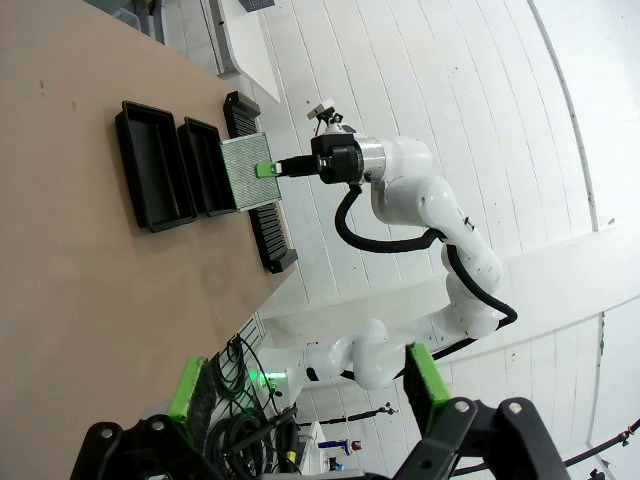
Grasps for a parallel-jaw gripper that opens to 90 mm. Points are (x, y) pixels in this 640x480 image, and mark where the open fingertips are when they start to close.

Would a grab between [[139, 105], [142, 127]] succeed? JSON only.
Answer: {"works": true}

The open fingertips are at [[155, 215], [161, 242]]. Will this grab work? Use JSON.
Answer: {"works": true}

